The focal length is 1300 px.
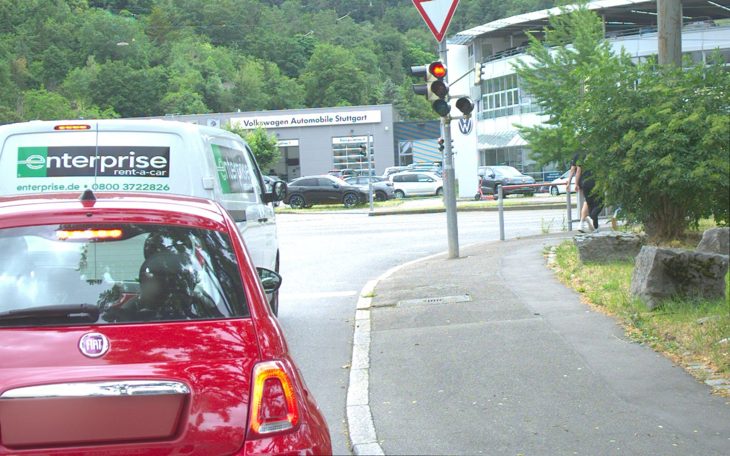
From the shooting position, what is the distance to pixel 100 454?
4.04 metres

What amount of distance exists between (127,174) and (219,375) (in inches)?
198

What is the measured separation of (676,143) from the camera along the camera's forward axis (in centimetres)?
1774

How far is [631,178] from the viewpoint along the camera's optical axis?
18173 mm

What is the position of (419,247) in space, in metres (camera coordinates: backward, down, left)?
(-23.56, 0.43, -1.04)

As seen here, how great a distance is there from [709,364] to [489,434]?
2553 millimetres

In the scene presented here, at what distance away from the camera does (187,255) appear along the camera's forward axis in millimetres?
5067

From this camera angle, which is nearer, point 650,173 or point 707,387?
point 707,387

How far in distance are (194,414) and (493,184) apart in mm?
58748

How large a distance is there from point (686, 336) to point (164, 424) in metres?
6.75

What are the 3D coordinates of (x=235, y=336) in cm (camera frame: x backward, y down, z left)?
(-441, 38, 43)

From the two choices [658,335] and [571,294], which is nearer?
[658,335]

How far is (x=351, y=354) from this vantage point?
36.8 feet

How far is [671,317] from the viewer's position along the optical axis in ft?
35.5

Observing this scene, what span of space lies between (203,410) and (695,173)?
14.1 meters

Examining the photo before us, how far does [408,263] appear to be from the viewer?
20.7 meters

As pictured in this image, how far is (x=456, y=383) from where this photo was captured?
8976 mm

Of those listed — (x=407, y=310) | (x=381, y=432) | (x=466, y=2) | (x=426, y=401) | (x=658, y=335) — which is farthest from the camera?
(x=466, y=2)

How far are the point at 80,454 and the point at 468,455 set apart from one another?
125 inches

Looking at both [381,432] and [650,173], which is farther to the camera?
[650,173]

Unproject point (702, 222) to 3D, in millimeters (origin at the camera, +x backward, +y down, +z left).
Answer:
(-18362, -18, -4789)

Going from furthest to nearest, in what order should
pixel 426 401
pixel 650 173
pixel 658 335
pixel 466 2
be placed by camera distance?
pixel 466 2 → pixel 650 173 → pixel 658 335 → pixel 426 401

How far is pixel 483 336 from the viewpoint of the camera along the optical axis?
11.0 metres
